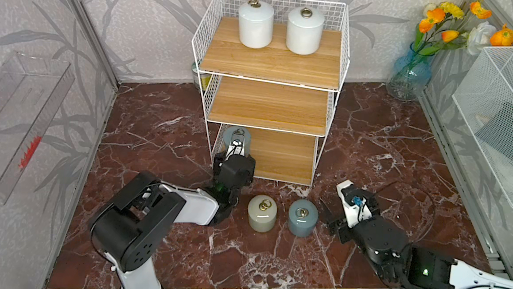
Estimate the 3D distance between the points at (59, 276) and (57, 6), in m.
0.724
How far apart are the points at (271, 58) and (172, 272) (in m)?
0.579
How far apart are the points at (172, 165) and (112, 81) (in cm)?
45.0
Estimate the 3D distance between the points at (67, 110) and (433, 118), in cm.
122.3
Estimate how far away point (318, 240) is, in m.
0.864
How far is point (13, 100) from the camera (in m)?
0.757
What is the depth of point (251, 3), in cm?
68.1
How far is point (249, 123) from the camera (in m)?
0.802
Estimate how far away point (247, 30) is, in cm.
69.8
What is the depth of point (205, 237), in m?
0.870
